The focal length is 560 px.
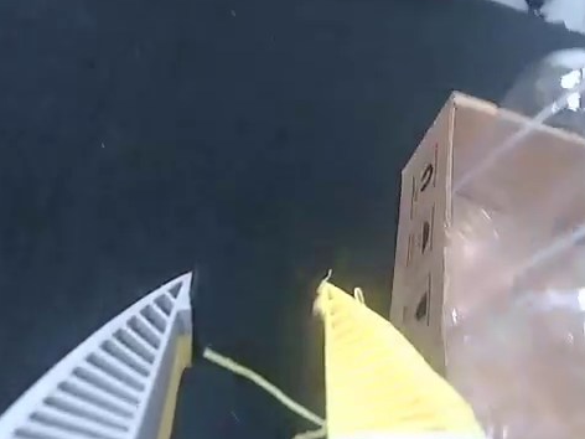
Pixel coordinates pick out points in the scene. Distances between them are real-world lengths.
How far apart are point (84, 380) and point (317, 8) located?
0.972 ft

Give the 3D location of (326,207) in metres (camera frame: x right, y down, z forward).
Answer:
(0.015, -0.005, 0.256)

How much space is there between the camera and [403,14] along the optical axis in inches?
14.25

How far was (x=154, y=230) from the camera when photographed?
0.738 feet

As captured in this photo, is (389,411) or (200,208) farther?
(200,208)

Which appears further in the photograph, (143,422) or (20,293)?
(20,293)

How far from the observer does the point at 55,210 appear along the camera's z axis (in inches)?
8.55

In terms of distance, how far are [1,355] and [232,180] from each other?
4.51 inches

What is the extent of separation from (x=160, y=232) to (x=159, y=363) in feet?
0.43

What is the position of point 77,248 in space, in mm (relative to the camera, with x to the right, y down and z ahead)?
(-82, 11, 211)

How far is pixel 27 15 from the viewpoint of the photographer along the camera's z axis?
0.888 ft

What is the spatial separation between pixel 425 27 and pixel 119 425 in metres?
0.33

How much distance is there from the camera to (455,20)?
37.3 cm

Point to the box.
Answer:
(430, 231)

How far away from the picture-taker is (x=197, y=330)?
207 mm

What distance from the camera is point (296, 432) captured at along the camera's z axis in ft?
0.65

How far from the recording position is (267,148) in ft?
0.87

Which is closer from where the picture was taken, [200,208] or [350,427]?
[350,427]
